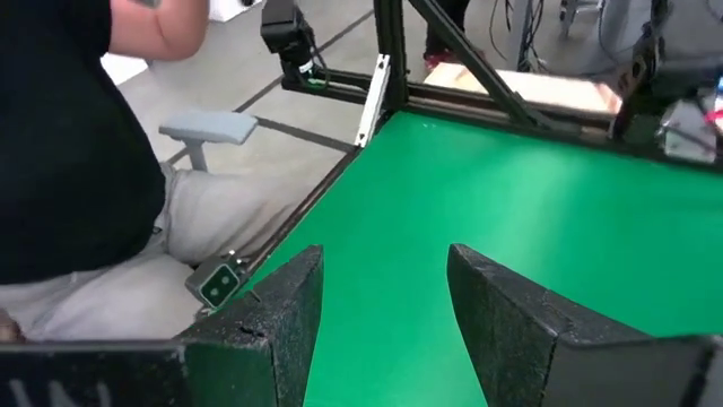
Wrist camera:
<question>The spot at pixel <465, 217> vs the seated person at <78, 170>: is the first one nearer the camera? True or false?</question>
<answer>true</answer>
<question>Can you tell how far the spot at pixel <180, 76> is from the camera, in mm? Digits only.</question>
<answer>3164</answer>
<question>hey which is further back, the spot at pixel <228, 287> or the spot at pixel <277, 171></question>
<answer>spot at pixel <277, 171></answer>
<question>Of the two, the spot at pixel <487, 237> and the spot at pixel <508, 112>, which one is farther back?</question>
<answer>spot at pixel <508, 112></answer>
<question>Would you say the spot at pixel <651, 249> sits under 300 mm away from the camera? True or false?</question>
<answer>false</answer>
